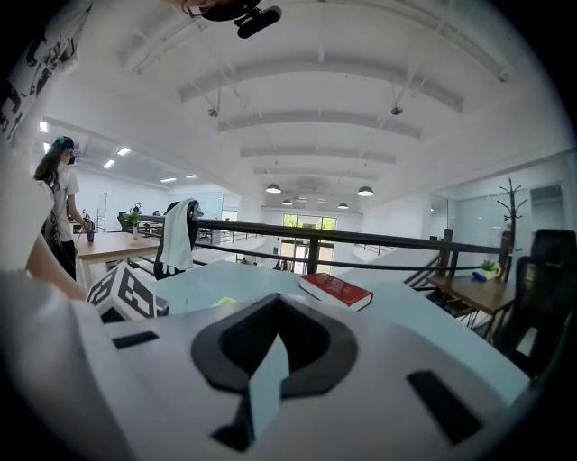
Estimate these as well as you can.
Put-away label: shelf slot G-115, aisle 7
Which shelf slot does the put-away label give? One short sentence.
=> The label gives shelf slot G-115.
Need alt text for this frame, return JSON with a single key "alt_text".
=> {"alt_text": "Fisheye wrist-camera view over a pale tabletop in a bright, high-ceilinged office"}
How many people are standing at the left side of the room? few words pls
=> Just one person.
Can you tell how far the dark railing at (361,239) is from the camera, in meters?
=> about 0.85 metres
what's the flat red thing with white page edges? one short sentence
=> It's a red book.
